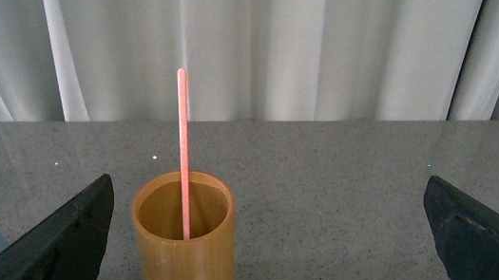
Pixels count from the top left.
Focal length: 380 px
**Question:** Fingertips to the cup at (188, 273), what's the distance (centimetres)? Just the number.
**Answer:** 21

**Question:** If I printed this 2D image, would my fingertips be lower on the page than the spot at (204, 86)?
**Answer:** yes

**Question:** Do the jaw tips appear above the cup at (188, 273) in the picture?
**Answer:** yes

